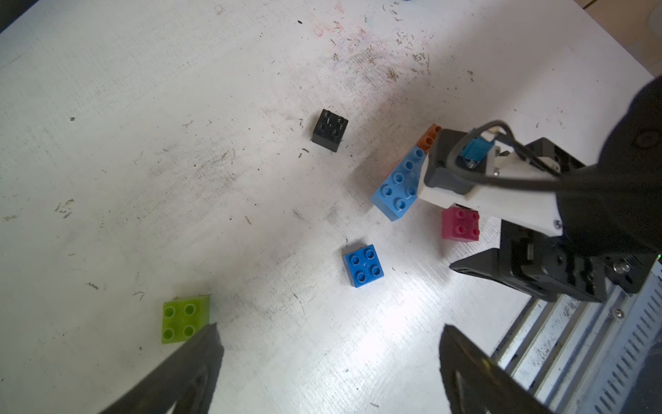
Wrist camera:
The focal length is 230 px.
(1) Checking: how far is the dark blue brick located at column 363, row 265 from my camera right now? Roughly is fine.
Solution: Close to 23 centimeters.
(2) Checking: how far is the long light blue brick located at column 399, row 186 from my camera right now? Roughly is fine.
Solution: Close to 21 centimeters.
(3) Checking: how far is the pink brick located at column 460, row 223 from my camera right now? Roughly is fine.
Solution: Close to 25 centimeters.
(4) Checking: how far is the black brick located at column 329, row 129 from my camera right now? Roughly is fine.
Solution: Close to 25 centimeters.
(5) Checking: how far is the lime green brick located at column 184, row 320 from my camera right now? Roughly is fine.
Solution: Close to 20 centimeters.
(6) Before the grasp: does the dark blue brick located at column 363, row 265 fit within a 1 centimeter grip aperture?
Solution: No
